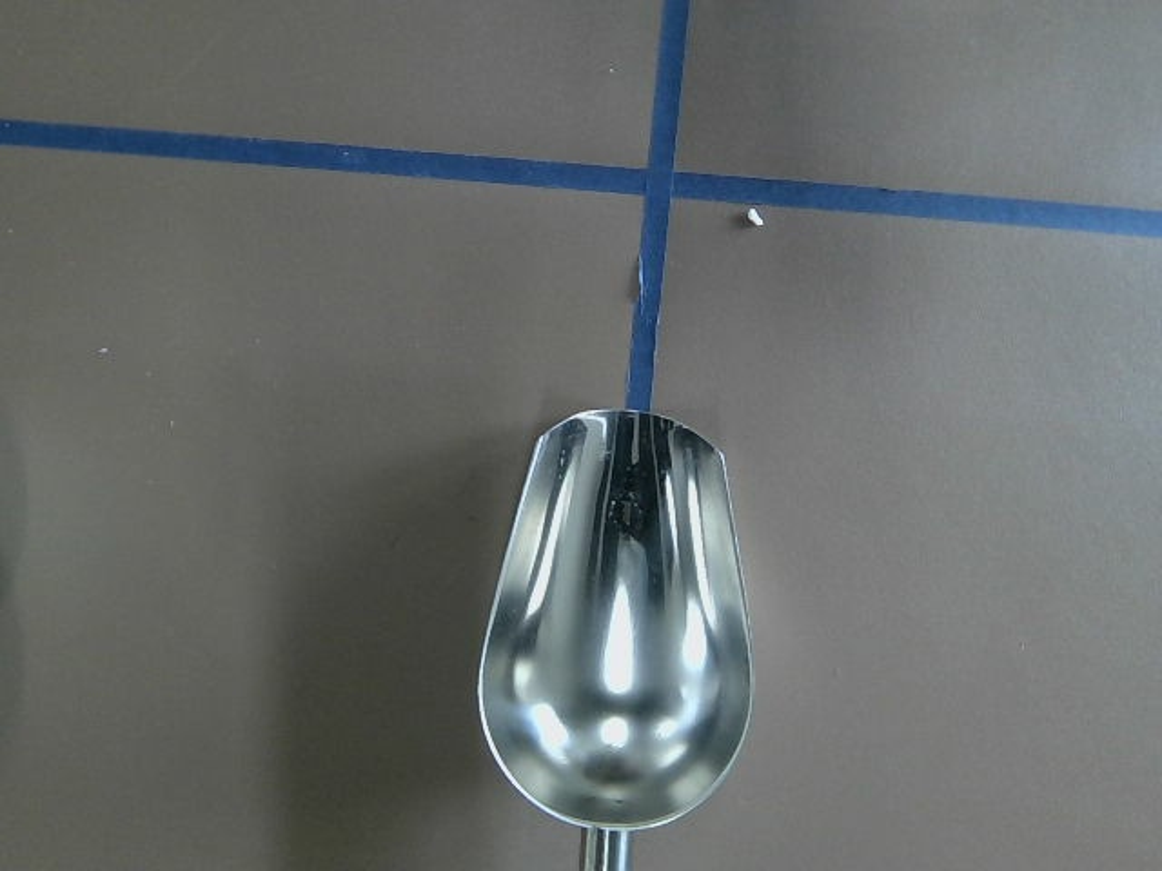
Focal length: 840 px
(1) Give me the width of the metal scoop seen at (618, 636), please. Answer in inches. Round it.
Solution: 4
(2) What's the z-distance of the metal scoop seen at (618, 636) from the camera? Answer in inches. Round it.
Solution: 12
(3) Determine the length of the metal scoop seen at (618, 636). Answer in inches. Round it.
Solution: 6
